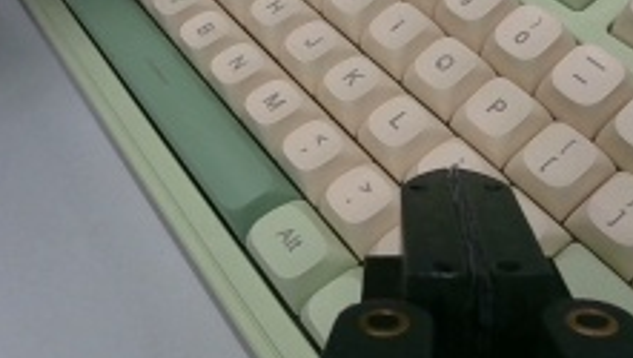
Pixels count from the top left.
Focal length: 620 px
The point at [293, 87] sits 16.7 cm from the camera.
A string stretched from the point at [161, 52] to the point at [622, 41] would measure 12.7 cm.
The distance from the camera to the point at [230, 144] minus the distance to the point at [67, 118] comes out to -6.3 cm.
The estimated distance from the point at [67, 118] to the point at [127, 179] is 4.1 cm.
